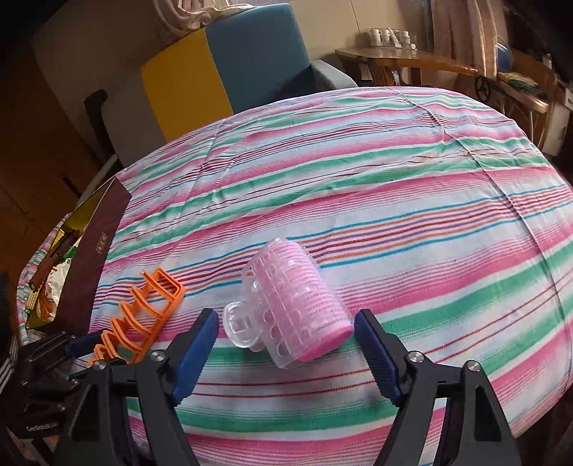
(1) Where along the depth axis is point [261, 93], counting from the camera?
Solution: Roughly 74.0 cm.
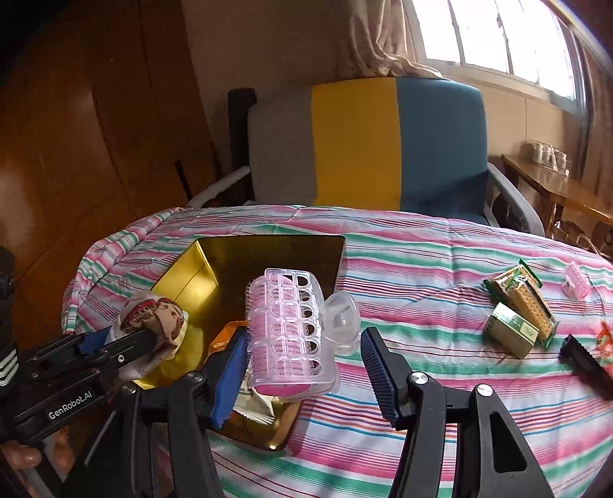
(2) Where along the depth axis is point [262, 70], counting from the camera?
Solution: Roughly 96.6 cm.
